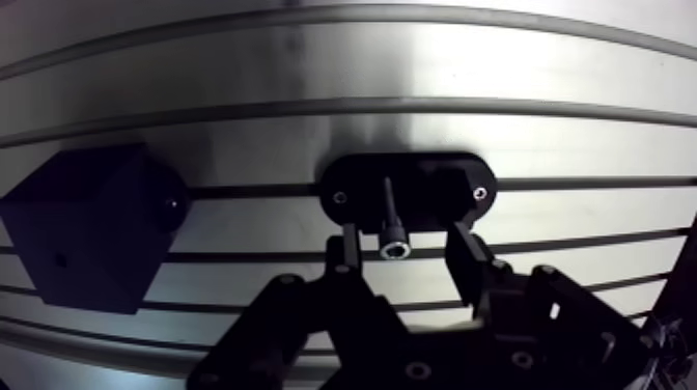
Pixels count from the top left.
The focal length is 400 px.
Q1. What's the camera-distance offset of the spot at pixel (144, 115) beyond the spot at pixel (331, 269)?
[A] 5.0 inches [B] 3.1 inches
A1. [B]

Q2. I'd like the distance from the camera to the spot at pixel (48, 298).
[A] 7.7 inches [B] 4.6 inches
A2. [A]

Q3. Can you tell how far the spot at pixel (422, 19) is from the camera?
[A] 23.7 inches [B] 7.5 inches [C] 13.3 inches
A3. [B]

Q4. What's the depth of the spot at pixel (278, 271) in this frame?
[A] 17.3 inches [B] 10.5 inches [C] 6.4 inches
A4. [B]

Q5. Would the spot at pixel (61, 93) be farther from the viewpoint than the spot at pixel (235, 258)?
[A] Yes [B] No
A5. [B]

Q6. What's the straight distance from the spot at pixel (61, 93) over to the spot at pixel (144, 115)?
[A] 2.5 inches [B] 0.8 inches [C] 1.4 inches [D] 0.5 inches
A6. [A]

Q7. I need the actual distance from the spot at pixel (331, 269) to the spot at pixel (235, 258), not the on-screen one.
[A] 5.7 inches [B] 18.5 inches [C] 10.2 inches
A7. [A]

